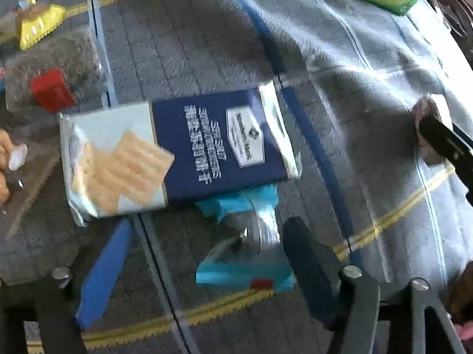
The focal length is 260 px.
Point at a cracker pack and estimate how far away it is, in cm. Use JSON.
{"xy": [147, 155], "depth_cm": 11.4}
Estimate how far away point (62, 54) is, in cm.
11.4
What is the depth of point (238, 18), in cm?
14.9
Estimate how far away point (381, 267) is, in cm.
12.7
